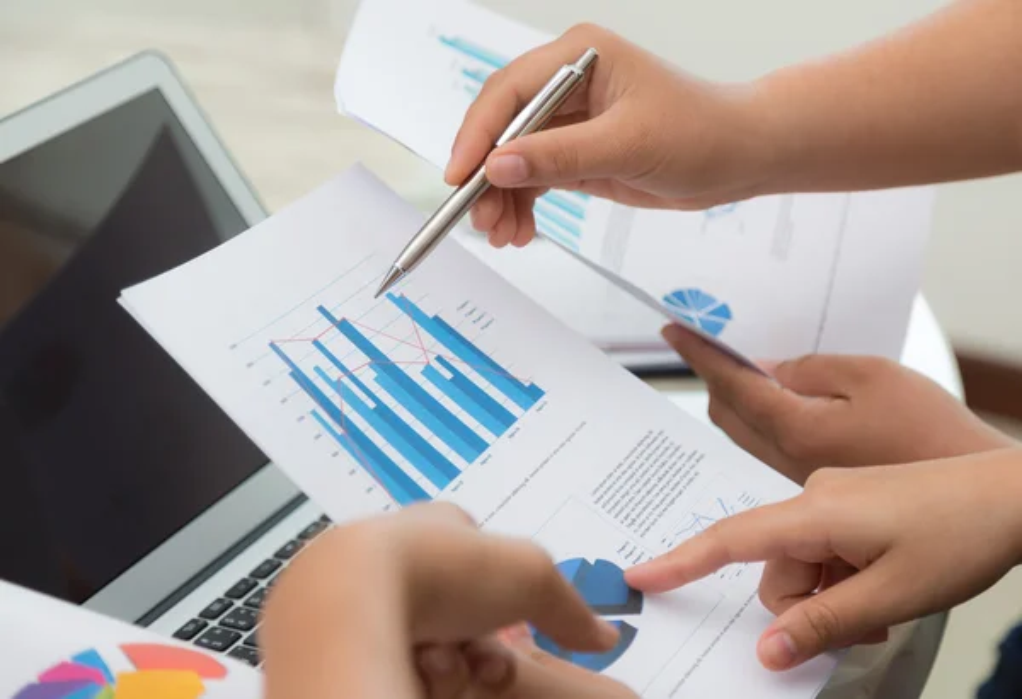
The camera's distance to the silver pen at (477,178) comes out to 59 cm.
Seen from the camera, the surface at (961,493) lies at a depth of 54 cm.
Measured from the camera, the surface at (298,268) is 58 cm away.
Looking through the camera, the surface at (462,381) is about 57 cm away.
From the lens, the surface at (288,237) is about 58 cm away.
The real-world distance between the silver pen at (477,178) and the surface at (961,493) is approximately 22 cm.
